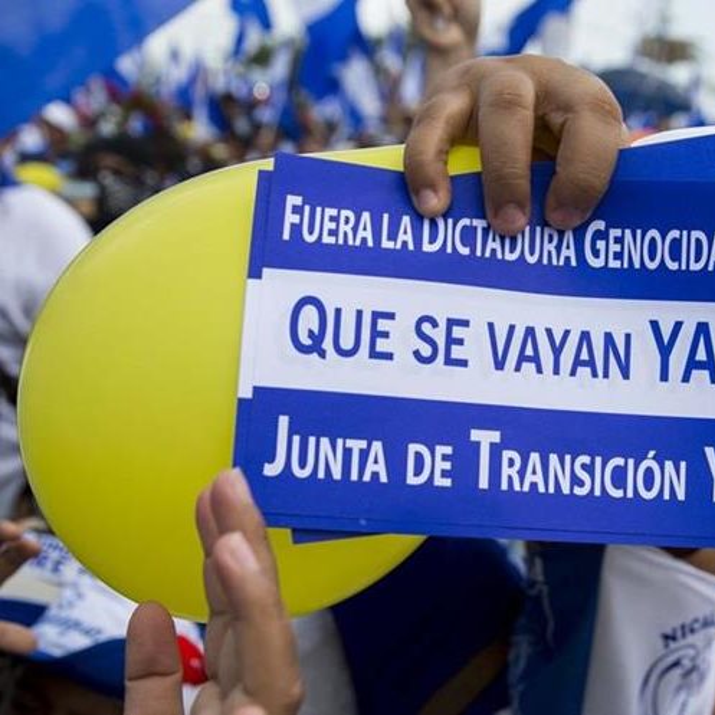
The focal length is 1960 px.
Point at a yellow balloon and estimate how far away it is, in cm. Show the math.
Location: (166, 397)
Endpoints: (161, 194), (174, 613)
Apparent span = √((174 - 161)² + (613 - 194)²) = 419 px
Actual span ≈ 16.5 cm
Depth = focal length · actual span / apparent span = 1960 · 16.5 / 419 = 77.2 cm
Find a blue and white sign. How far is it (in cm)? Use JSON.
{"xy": [530, 363], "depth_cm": 77.7}
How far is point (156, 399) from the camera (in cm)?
75.7
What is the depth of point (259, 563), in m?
0.69
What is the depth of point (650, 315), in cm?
78.6
